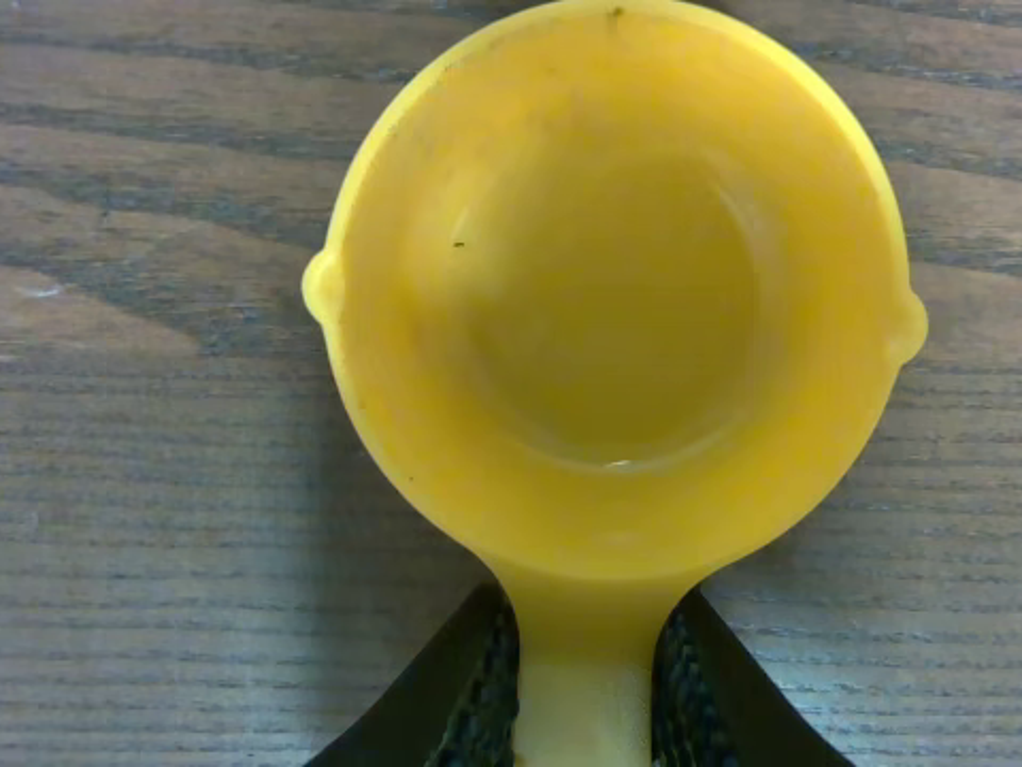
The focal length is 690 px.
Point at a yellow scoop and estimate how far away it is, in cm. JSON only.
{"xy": [614, 305], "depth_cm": 10.0}
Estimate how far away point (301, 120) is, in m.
0.11
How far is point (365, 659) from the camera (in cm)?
11.0
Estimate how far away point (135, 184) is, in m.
0.11
